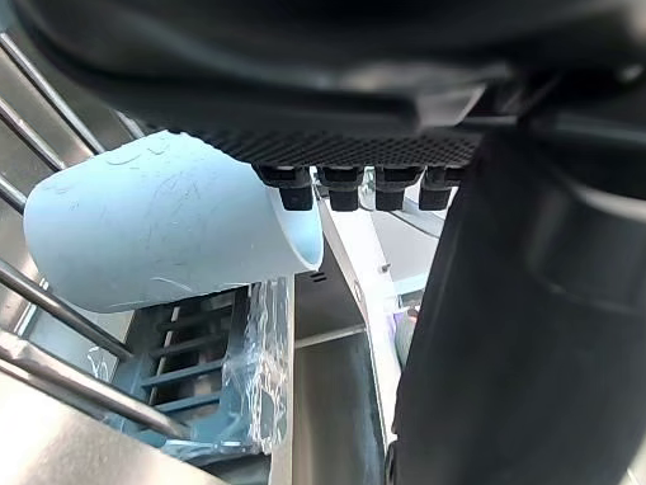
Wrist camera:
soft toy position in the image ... not in frame
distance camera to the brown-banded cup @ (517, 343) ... not in frame
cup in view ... YES
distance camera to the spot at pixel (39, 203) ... 17.0 cm
